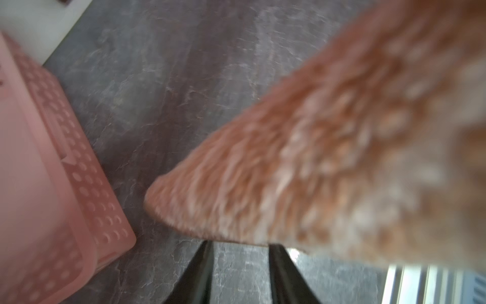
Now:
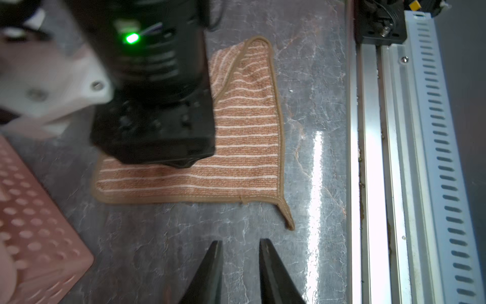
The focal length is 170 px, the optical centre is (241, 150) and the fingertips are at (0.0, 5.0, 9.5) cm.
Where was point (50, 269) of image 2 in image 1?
[109, 251]
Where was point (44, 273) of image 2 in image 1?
[108, 255]
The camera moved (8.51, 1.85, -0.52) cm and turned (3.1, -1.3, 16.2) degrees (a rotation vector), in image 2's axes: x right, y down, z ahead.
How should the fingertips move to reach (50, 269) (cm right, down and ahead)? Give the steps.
In image 1: (109, 251)
Lens distortion: small
Without the rotation = (109, 251) rotated by (-3.1, 1.3, -16.2) degrees = (145, 296)
Shift in x = 145 - 50 = 95 px
Pixels from centre = 145 - 241 = -96 px
Depth = (focal length * move right - pixels from centre * move ahead) / shift = (170 * 8.51 - (-96) * (-0.52)) / 95 = (1446.7 - 49.92) / 95 = 1396.78 / 95 = 14.7 cm
Right of the camera: about -16.6 cm
Down from the camera: about 9.6 cm
From the fingertips = (right, down, depth) - fingertips = (-16.6, 9.6, 14.7) - (0.0, 5.0, 9.5) = (-16.6, 4.6, 5.2) cm
If I closed now, would that point be between the fingertips? no
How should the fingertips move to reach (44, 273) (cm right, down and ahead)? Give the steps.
In image 1: (108, 255)
Lens distortion: small
Without the rotation = (108, 255) rotated by (-3.1, 1.3, -16.2) degrees = (145, 300)
Shift in x = 145 - 44 = 101 px
Pixels from centre = 145 - 241 = -96 px
Depth = (focal length * move right - pixels from centre * move ahead) / shift = (170 * 8.51 - (-96) * (-0.52)) / 101 = (1446.7 - 49.92) / 101 = 1396.78 / 101 = 13.8 cm
Right of the camera: about -16.1 cm
Down from the camera: about 9.3 cm
From the fingertips = (right, down, depth) - fingertips = (-16.1, 9.3, 13.8) - (0.0, 5.0, 9.5) = (-16.1, 4.3, 4.3) cm
If I closed now, would that point be between the fingertips? no
